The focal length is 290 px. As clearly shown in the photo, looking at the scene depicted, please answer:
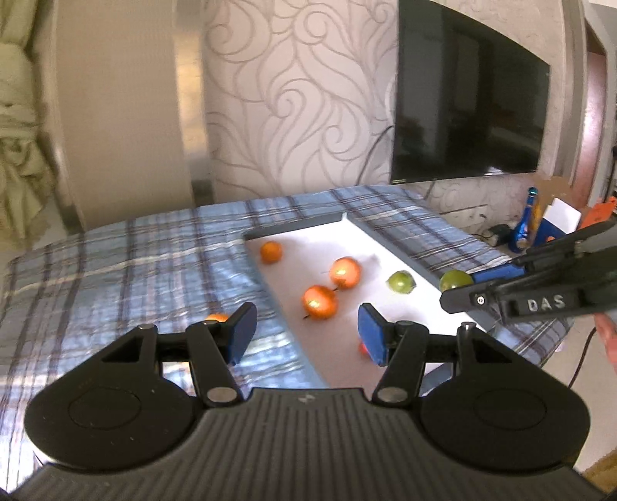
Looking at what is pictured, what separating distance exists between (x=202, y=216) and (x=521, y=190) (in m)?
1.490

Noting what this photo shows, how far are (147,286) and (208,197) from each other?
0.302 meters

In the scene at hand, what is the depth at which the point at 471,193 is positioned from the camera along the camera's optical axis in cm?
102.7

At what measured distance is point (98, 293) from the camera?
348 millimetres

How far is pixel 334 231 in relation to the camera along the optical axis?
0.471 m

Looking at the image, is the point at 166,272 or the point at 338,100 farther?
the point at 338,100

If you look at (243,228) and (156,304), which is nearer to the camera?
(156,304)

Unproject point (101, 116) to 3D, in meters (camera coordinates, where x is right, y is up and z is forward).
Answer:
(-0.433, 0.264, 0.448)

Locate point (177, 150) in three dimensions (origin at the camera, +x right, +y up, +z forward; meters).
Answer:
(-0.278, 0.197, 0.554)

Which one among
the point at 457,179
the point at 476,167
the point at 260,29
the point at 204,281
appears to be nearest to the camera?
the point at 204,281

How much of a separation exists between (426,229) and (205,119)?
502 mm

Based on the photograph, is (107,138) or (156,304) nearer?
(156,304)

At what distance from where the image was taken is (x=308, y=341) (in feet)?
0.937

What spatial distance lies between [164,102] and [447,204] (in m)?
0.980

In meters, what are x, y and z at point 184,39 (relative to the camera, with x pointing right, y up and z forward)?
(-0.246, 0.407, 0.434)

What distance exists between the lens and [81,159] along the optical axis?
1.535 feet

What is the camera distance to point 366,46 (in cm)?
62.2

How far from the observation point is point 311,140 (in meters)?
0.709

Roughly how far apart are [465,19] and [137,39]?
2.840ft

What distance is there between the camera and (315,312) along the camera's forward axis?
0.298 meters

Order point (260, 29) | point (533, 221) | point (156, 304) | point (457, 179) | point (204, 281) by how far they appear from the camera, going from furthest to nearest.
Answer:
point (533, 221), point (457, 179), point (260, 29), point (204, 281), point (156, 304)

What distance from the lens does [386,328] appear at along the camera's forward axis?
0.350 feet

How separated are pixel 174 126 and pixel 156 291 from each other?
360mm
